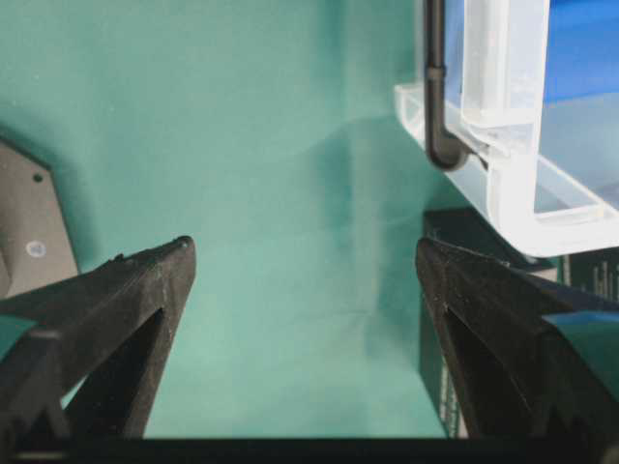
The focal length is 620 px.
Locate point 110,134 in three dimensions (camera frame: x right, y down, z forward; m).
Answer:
(-0.114, -0.056, 0.372)

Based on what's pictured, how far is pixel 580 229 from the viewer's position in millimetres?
250

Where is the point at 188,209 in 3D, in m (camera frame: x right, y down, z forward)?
(-0.073, -0.012, 0.400)

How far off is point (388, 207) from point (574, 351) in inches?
13.23

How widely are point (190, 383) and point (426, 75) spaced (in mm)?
288

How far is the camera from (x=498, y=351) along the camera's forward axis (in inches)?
4.30

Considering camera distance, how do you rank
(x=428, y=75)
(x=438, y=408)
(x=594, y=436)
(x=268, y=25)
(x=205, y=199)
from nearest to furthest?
(x=594, y=436), (x=428, y=75), (x=268, y=25), (x=205, y=199), (x=438, y=408)

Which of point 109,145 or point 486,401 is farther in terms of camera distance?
point 109,145

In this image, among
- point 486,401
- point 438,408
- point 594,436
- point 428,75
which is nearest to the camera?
point 594,436

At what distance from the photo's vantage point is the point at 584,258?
1.405ft

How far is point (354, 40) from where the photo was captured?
37.4 cm

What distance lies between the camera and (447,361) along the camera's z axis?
140 mm

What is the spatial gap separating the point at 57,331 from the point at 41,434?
0.016 m

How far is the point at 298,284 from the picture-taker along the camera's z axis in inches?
17.22

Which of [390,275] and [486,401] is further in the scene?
[390,275]

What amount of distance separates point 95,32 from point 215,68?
70 millimetres

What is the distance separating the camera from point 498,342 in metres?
0.109

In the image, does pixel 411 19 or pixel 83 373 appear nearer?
pixel 83 373

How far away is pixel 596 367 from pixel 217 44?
314 millimetres

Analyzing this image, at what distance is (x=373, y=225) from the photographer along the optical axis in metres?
0.429

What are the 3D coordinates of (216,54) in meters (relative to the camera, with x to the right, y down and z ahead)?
(-0.049, -0.102, 0.364)

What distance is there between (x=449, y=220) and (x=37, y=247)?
0.880ft

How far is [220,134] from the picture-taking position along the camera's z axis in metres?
0.384
